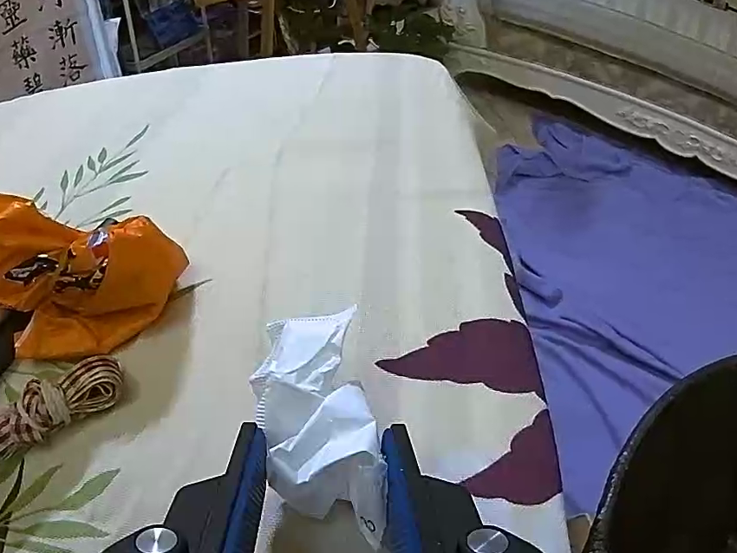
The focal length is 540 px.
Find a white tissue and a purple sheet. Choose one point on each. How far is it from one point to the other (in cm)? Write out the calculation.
White tissue: at (321, 429), depth ≈ 11.6 cm
Purple sheet: at (648, 269), depth ≈ 101.6 cm
Offset across the image ≈ 71.6 cm
Depth offset = 101.6 − 11.6 = 90.0 cm
Distance = √(offset across the image² + depth offset²) = √(71.6² + 90.0²) = 115.0 cm
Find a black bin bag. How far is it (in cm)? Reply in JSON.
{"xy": [720, 445], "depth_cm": 23.5}
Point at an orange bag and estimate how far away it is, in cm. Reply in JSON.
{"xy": [94, 288], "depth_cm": 15.5}
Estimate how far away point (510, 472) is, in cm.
12.9
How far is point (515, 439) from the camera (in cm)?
13.5
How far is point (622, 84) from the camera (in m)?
1.241
